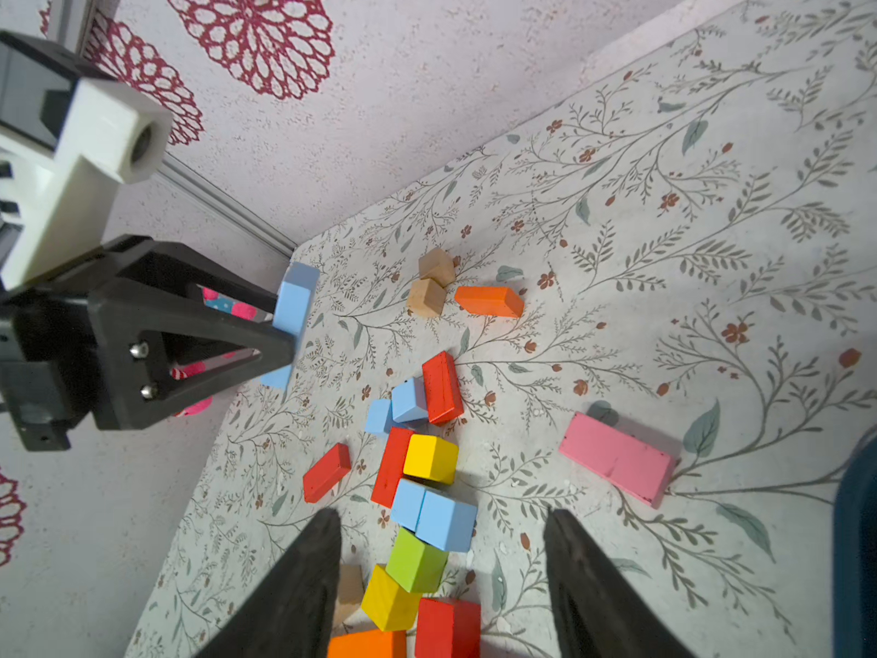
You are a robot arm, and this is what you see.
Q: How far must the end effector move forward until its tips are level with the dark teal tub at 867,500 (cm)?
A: Still 2.4 cm.
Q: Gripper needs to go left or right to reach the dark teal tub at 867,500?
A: It's right for the dark teal tub at 867,500.
